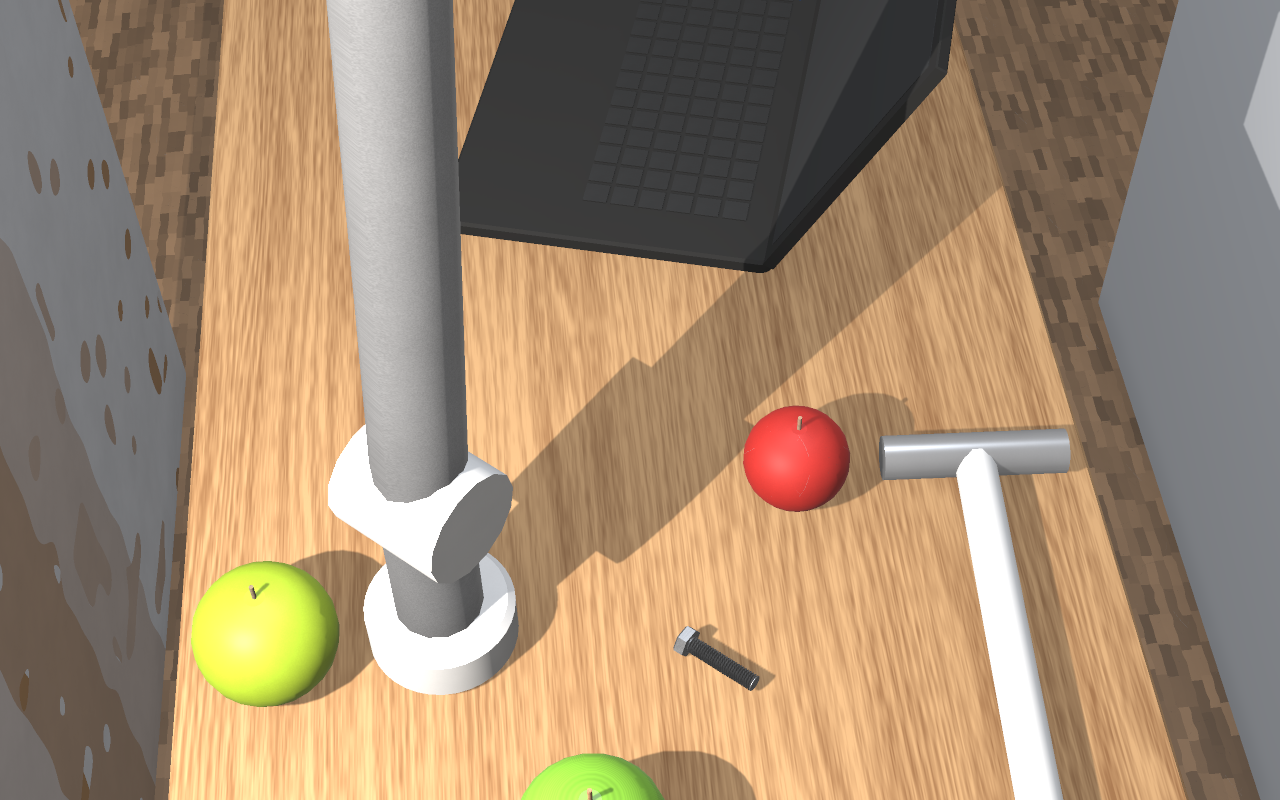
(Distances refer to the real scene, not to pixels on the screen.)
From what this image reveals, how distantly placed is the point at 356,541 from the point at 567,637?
0.468 ft

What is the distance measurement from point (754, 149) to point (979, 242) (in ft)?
0.55

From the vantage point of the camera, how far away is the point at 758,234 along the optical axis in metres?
1.25

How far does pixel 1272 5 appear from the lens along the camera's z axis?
1.57 m

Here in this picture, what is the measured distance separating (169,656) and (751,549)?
0.93 m

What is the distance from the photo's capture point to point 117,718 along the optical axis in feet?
5.39

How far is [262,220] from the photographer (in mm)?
1281

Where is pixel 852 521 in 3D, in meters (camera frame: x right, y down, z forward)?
(0.126, 0.072, 1.120)

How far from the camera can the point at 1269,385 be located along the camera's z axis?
5.393 ft

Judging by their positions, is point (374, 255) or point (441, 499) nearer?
point (374, 255)

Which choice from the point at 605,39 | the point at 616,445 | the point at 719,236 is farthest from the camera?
the point at 605,39

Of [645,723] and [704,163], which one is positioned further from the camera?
[704,163]

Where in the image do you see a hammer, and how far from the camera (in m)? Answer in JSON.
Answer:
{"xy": [996, 573], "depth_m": 1.066}

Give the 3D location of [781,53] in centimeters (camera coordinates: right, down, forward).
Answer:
(10.2, -25.0, 136.2)

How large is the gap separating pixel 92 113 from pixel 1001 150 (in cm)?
109.0

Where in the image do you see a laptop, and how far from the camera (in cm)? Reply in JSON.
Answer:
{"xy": [690, 121], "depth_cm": 131.8}

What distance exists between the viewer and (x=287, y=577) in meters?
1.02

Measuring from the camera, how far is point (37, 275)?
1496mm

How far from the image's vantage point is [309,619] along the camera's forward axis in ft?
3.31
